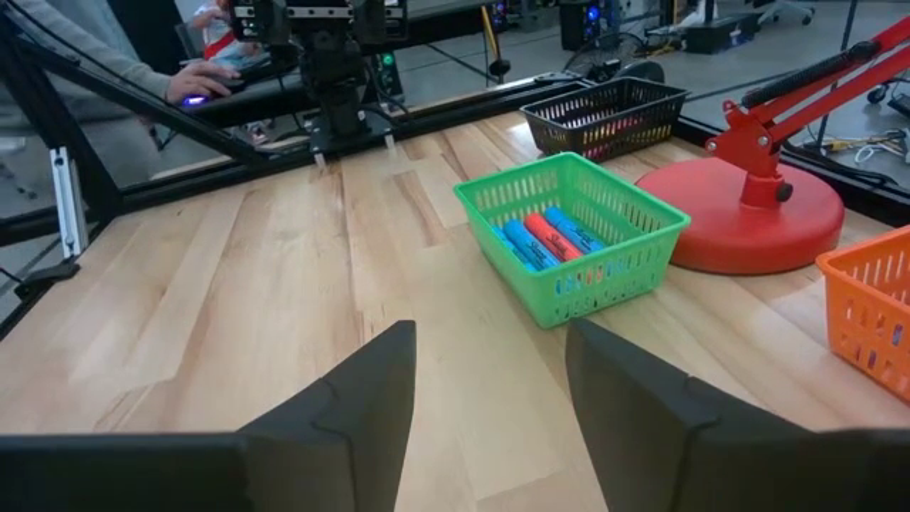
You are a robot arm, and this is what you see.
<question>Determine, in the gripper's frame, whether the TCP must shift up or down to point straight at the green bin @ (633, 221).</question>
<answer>To aim directly at the green bin @ (633, 221), the end effector must shift, in its own frame, down.</answer>
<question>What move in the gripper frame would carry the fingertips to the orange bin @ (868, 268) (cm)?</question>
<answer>Go 21.1 cm right, 3.3 cm down and 12.9 cm forward.</answer>
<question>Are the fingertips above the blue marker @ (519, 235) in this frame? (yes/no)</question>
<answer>No.</answer>
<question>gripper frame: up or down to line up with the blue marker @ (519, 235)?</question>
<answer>Move down.</answer>
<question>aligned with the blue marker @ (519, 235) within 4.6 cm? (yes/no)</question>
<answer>No</answer>
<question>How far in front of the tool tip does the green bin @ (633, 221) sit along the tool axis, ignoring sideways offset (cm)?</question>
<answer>Approximately 22.3 cm.</answer>
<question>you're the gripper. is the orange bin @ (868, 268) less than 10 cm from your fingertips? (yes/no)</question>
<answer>No</answer>
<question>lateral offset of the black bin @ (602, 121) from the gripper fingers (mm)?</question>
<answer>147 mm right or so.</answer>
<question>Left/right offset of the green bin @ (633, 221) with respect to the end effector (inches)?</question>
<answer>Best guess: 4.7 in right.</answer>
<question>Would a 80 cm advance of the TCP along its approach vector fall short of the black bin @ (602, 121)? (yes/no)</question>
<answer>No</answer>
